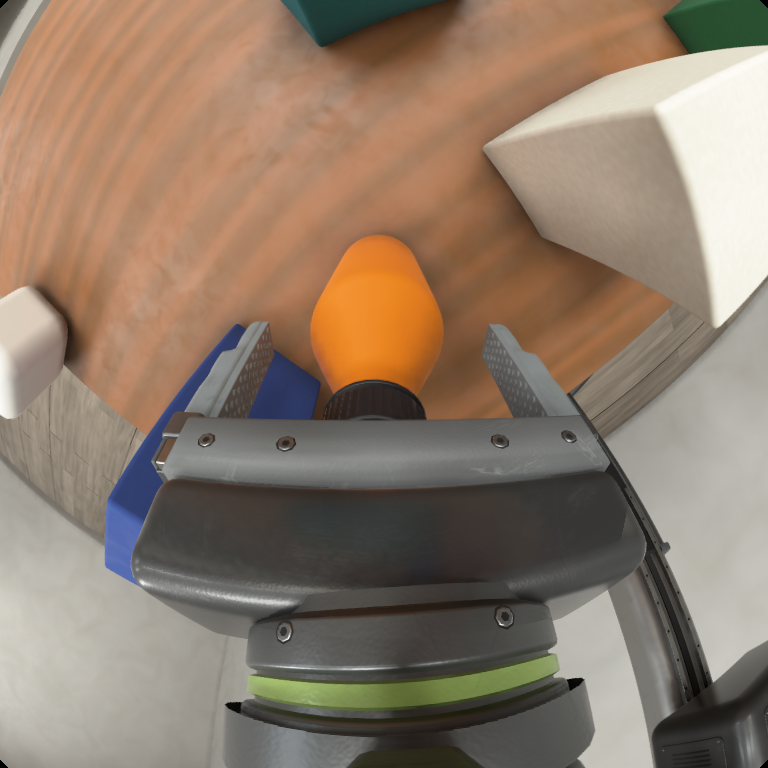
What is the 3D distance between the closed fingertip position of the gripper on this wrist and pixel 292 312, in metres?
0.16

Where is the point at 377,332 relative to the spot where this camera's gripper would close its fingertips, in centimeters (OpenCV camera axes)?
(0.0, 0.4, -4.4)

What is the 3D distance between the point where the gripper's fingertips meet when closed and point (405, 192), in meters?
0.15

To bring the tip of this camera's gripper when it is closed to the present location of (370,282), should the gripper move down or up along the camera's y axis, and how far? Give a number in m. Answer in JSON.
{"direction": "up", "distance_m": 0.021}

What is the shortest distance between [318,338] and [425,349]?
0.05 metres

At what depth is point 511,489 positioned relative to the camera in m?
0.06

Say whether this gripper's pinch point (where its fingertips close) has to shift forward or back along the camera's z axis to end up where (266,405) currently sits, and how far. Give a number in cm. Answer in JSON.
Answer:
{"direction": "forward", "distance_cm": 9.3}

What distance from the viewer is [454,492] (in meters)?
0.06

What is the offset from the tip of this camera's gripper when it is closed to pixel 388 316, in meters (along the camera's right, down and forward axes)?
(0.004, -0.003, -0.038)

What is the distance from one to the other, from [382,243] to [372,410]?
0.17 metres

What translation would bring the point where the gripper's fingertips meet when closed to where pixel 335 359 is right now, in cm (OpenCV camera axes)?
(-1.6, 1.4, -4.2)

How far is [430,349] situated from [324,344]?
4.4 cm

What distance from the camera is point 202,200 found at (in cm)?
22.7

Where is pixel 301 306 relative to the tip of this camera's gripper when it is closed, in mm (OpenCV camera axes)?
(-75, -49, 129)

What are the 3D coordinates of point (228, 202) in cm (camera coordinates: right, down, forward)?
(-13.7, -16.0, 23.2)

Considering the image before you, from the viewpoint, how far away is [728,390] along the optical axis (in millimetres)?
985

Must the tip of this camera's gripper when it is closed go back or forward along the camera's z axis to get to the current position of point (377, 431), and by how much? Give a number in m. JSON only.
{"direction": "back", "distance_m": 0.086}

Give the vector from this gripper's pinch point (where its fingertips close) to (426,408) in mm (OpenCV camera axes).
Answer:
(50, 51, 199)

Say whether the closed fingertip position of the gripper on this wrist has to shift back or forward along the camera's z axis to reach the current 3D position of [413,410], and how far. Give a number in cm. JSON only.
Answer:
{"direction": "back", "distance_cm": 7.2}

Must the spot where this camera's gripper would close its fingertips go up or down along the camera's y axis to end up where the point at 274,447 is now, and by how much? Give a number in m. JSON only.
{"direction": "down", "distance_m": 0.038}
